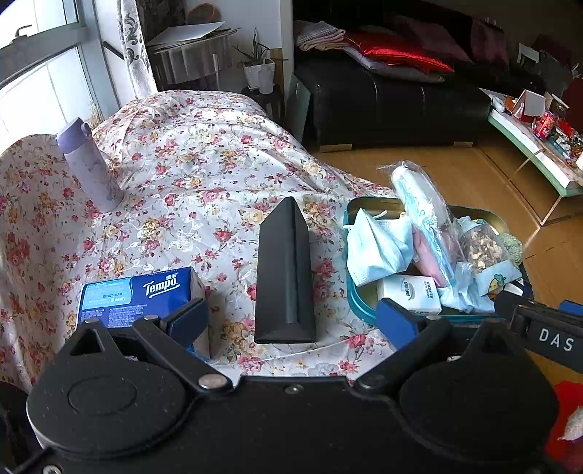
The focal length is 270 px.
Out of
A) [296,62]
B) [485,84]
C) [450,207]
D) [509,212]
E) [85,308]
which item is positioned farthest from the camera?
[485,84]

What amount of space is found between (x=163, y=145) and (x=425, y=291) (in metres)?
0.571

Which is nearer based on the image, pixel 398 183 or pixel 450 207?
pixel 398 183

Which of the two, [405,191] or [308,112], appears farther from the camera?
[308,112]

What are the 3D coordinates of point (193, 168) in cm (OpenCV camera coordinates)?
(-18.9, -13.0, 47.6)

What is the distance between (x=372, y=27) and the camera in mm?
1534

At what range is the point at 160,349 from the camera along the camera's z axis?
0.072m

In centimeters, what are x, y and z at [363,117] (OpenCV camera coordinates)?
(28.8, -49.3, 101.9)

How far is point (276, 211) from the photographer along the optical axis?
1.092 feet

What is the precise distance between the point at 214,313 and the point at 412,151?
1216 mm

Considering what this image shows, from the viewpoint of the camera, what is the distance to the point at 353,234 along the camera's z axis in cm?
31.0

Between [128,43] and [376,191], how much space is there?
100.8 cm

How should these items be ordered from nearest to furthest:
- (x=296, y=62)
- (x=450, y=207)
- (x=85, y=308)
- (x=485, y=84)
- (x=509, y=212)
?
(x=85, y=308) → (x=450, y=207) → (x=509, y=212) → (x=296, y=62) → (x=485, y=84)

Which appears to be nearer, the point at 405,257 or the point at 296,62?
the point at 405,257

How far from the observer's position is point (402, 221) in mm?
299

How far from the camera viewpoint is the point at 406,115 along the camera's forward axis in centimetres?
102.6

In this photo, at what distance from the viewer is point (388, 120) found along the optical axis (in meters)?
1.043

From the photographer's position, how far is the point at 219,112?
61.5cm

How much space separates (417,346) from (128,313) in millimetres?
265

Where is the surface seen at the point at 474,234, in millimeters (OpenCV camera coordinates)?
(244, -4, 308)

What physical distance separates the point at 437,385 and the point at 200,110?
2.465 feet

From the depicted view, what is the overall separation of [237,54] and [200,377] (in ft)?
4.126

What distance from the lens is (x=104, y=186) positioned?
1.282 feet
